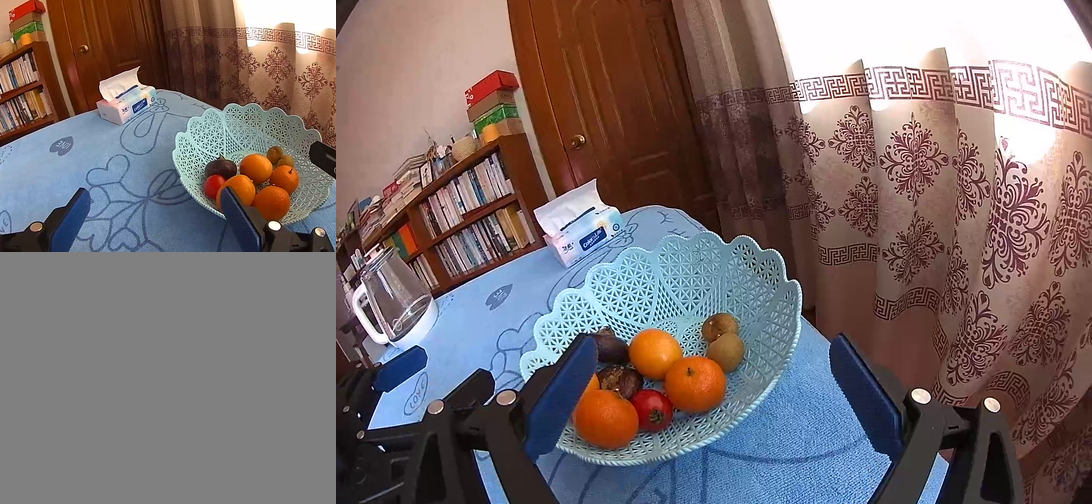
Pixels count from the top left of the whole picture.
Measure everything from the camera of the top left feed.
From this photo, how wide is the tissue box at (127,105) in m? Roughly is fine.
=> About 0.13 m
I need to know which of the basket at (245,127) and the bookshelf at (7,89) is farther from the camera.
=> The bookshelf
